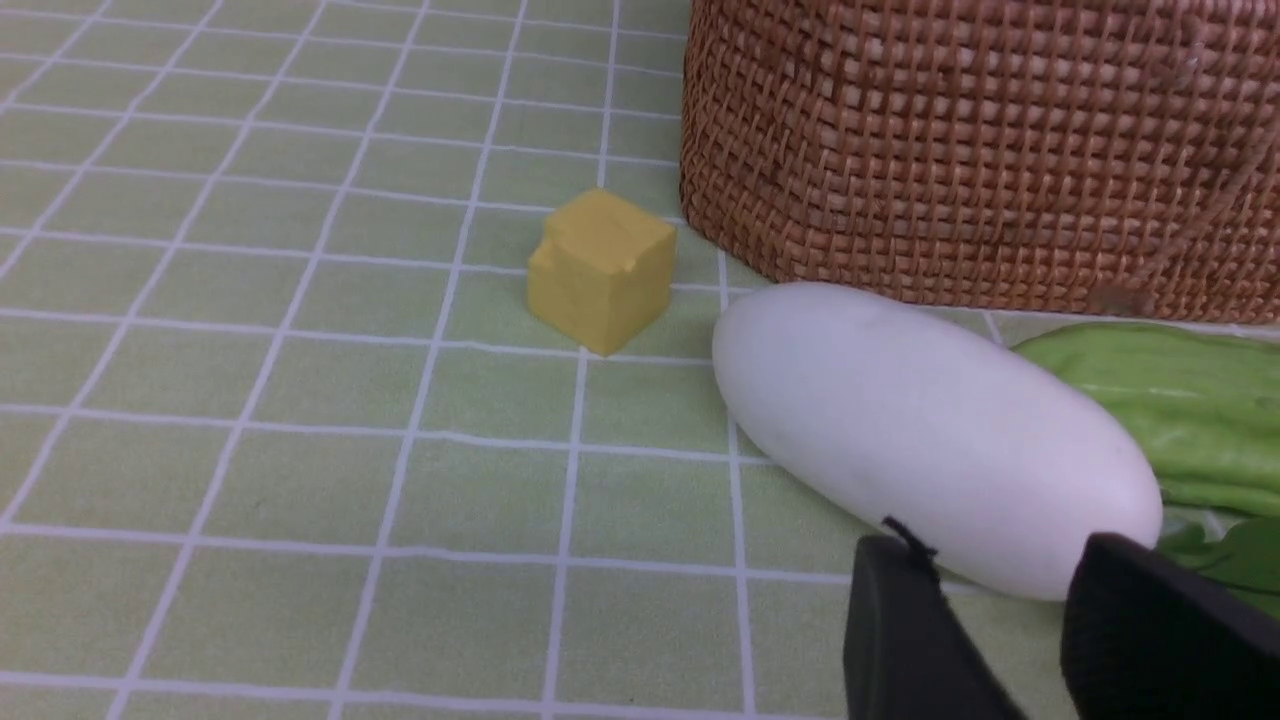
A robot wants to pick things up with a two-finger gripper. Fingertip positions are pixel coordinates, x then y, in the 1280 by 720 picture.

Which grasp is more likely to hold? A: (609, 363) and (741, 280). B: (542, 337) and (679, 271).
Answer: B

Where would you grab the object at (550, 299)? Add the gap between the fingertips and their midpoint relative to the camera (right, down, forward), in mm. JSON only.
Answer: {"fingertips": [[516, 247], [710, 332]], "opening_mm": 75, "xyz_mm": [-12, -28, 298]}

